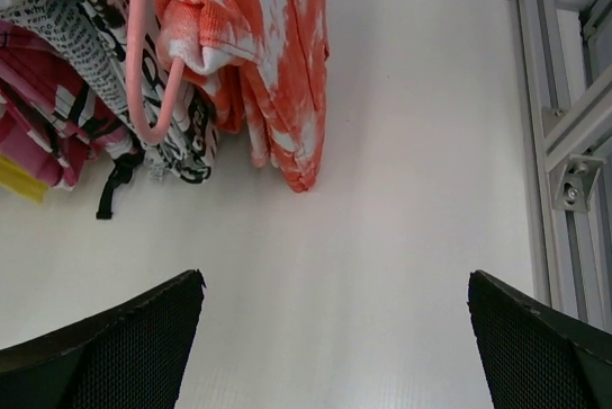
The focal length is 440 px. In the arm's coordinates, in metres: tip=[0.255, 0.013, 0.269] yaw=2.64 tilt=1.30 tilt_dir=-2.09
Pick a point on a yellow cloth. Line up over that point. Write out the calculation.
Yellow cloth: at (1, 171)
Spot straight below the gripper: (316, 366)
Error right in the image ≈ -0.266 m
Error up in the image ≈ 0.142 m
Image right, in the arm's axes = (cos(yaw), sin(yaw)) = (cos(2.64), sin(2.64)) = (-0.877, 0.481)
Image up, in the arm's axes = (-sin(yaw), cos(yaw)) = (-0.481, -0.877)
Move = error right * image right + error up * image up = -0.266 * (-0.877, 0.481) + 0.142 * (-0.481, -0.877) = (0.165, -0.252) m
Goal = tip + move = (0.255, 0.013) + (0.165, -0.252) = (0.420, -0.239) m
Length of the move = sqrt(0.165^2 + (-0.252)^2) = 0.301 m
Already lined up (within 0.02 m)? 0.301 >= 0.02, so no
